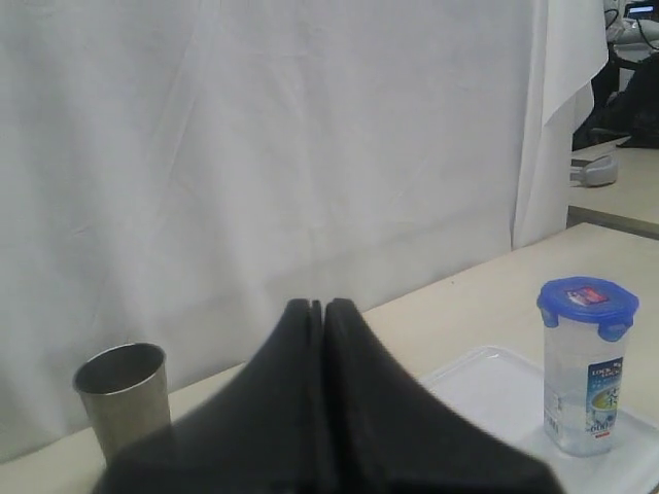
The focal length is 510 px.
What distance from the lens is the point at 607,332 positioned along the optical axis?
1.629 ft

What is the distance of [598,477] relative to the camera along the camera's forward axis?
503 mm

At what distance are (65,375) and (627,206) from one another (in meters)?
1.173

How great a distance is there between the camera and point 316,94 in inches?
28.88

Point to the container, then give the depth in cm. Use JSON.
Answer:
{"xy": [584, 390], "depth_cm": 52.4}

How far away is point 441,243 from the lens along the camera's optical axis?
0.936m

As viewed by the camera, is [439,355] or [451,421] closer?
[451,421]

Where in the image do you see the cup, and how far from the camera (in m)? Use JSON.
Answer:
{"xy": [124, 399], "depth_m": 0.489}

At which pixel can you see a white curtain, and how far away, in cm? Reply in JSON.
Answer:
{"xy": [257, 154], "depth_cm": 70.7}

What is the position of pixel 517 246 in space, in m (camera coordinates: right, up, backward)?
(0.390, -0.046, -1.047)

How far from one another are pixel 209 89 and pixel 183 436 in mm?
637

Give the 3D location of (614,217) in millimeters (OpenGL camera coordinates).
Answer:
(639, 14, -1142)

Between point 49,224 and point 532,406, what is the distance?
23.71 inches

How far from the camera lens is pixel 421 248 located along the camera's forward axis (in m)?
0.915

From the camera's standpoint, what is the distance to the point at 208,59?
2.110 feet

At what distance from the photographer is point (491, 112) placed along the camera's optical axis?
927 millimetres

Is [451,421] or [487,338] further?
[487,338]

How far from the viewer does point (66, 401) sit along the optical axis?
0.643 metres

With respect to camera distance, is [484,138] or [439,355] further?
[484,138]

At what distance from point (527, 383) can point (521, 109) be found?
53.9cm
